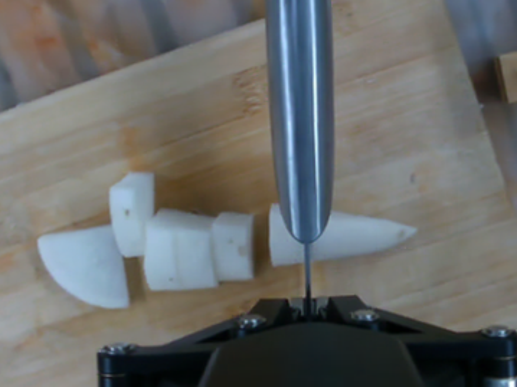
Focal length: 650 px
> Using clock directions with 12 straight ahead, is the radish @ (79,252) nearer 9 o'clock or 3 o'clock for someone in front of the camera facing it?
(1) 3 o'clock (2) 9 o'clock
1
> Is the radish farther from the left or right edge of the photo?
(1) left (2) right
2
